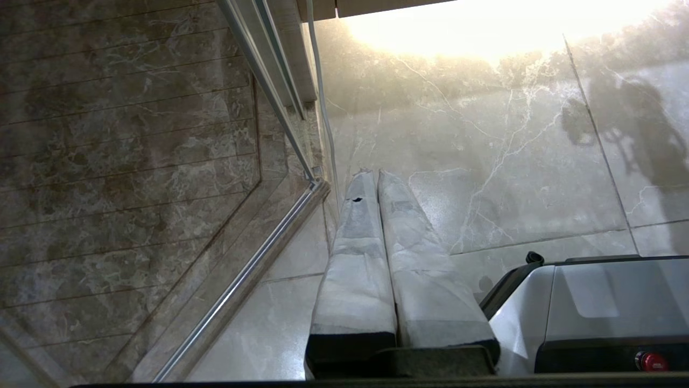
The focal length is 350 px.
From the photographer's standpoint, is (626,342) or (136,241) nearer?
(626,342)

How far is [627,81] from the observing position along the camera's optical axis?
74.2 centimetres

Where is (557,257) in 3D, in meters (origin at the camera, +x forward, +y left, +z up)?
(0.660, -0.400, -0.104)

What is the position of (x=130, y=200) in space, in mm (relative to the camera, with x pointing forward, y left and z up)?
(701, 423, 2)

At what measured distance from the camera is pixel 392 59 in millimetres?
774

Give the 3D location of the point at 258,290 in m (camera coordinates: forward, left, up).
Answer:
(0.664, 0.161, -0.166)

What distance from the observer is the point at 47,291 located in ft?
2.22

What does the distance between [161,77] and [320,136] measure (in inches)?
15.39

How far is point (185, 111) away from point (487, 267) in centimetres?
69.0

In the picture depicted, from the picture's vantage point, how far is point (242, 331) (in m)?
0.65

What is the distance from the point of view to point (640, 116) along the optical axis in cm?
72.2

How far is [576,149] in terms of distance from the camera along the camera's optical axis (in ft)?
2.33

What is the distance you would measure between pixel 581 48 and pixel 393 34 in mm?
408

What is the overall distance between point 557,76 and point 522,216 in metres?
0.32

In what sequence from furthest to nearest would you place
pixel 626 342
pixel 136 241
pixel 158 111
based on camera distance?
1. pixel 158 111
2. pixel 136 241
3. pixel 626 342

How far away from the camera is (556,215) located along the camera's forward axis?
679mm

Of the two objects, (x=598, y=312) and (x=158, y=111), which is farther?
(x=158, y=111)

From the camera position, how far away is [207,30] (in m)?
0.80

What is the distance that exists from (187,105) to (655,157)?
3.164 ft

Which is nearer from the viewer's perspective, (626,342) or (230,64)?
(626,342)

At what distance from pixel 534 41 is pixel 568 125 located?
205 millimetres

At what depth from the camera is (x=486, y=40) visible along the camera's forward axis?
0.78 metres

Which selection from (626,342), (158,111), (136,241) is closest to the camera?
(626,342)
